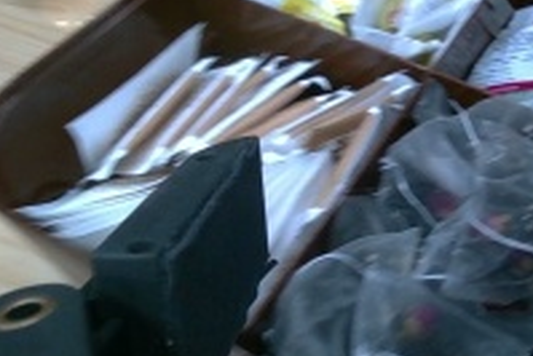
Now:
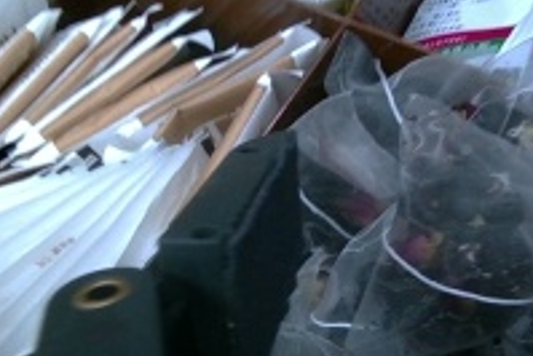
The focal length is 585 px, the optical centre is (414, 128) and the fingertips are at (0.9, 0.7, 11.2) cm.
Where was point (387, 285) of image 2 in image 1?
[469, 248]
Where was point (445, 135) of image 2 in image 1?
[508, 150]
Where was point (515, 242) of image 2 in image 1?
out of view
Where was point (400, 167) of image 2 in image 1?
[474, 173]
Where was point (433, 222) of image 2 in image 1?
[502, 207]
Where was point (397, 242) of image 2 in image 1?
[479, 217]
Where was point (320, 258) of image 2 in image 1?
[415, 236]
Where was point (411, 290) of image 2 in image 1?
[487, 251]
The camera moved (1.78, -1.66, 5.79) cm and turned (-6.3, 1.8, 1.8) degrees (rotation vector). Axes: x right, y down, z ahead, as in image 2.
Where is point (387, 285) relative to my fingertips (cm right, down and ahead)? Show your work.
Same point in image 1: (469, 248)
Lens distortion: small
Corrected for the turn = (469, 248) rotated by (6.3, -1.8, -1.8) degrees = (452, 181)
Shift in y = 181 - 285 = -104 px
Pixels from centre = 181 - 128 = 53 px
Depth = (focal length * move down - pixels from centre * move ahead) / shift = (585 * (-1.66) - 53 * 5.79) / (-104) = (-971.1 - 306.87) / (-104) = -1277.97 / (-104) = 12.3 cm
Right of the camera = (x - centre x) * depth / focal length = (387 - 414) * 12.3 / 585 = -0.6 cm
Down from the camera = (y - centre y) * depth / focal length = (285 - 128) * 12.3 / 585 = 3.3 cm
From the fingertips = (right, down, depth) - fingertips = (-0.6, 3.3, 12.3) - (0.9, 0.7, 11.2) = (-1.5, 2.6, 1.1) cm
Between the fingers? no
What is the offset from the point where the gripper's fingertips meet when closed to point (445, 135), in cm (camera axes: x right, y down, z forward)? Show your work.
Same point in image 1: (508, 150)
Lens distortion: small
Corrected for the turn = (508, 150) rotated by (6.3, -1.8, -1.8) degrees = (489, 83)
Shift in y = 83 - 135 = -52 px
Pixels from centre = 83 - 128 = -45 px
Depth = (focal length * move down - pixels from centre * move ahead) / shift = (585 * (-1.66) - (-45) * 5.79) / (-52) = (-971.1 - (-260.55)) / (-52) = -710.55 / (-52) = 13.7 cm
Right of the camera = (x - centre x) * depth / focal length = (445 - 414) * 13.7 / 585 = 0.7 cm
Down from the camera = (y - centre y) * depth / focal length = (135 - 128) * 13.7 / 585 = 0.2 cm
From the fingertips = (right, down, depth) - fingertips = (0.7, 0.2, 13.7) - (0.9, 0.7, 11.2) = (-0.2, -0.5, 2.5) cm
Between the fingers? no
